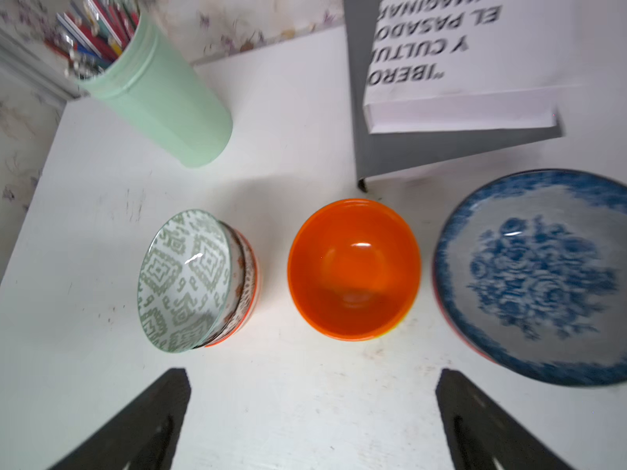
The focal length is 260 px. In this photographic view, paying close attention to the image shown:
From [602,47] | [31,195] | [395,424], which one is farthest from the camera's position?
[31,195]

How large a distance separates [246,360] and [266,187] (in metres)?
0.20

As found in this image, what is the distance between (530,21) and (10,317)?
76.6 centimetres

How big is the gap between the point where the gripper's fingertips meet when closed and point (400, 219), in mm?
155

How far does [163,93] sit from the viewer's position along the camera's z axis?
29.0cm

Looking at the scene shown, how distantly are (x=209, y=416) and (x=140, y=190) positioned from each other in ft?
1.08

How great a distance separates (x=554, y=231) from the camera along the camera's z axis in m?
0.19

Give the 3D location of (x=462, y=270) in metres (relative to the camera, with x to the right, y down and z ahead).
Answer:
(0.112, 0.025, 0.203)

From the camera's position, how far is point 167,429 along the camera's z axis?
0.08m

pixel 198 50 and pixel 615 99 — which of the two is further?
pixel 198 50

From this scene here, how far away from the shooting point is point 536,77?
0.648ft

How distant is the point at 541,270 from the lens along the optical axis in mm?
196

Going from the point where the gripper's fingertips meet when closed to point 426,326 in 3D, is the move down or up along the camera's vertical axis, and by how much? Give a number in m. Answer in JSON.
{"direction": "down", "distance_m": 0.028}

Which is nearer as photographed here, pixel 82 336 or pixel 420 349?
pixel 420 349

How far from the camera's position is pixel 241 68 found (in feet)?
1.39

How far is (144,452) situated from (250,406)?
0.22 m

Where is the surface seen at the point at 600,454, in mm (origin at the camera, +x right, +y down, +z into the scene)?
(206, 147, 194)

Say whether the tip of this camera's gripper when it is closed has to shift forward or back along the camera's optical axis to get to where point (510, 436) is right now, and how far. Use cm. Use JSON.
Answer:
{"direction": "back", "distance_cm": 2.9}

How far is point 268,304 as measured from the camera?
0.30 m

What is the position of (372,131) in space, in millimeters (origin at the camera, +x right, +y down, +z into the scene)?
(62, -100, 276)

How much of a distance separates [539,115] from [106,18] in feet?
1.38

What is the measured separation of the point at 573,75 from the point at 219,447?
427mm

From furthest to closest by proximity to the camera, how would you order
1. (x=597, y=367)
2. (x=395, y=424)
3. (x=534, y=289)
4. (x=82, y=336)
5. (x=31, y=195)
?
(x=31, y=195), (x=82, y=336), (x=395, y=424), (x=534, y=289), (x=597, y=367)

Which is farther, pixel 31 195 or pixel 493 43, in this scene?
pixel 31 195

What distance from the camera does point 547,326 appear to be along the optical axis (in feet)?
0.60

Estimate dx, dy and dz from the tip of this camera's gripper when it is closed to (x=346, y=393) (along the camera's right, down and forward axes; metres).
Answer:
(0.033, 0.089, 0.156)

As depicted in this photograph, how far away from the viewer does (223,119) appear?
0.37m
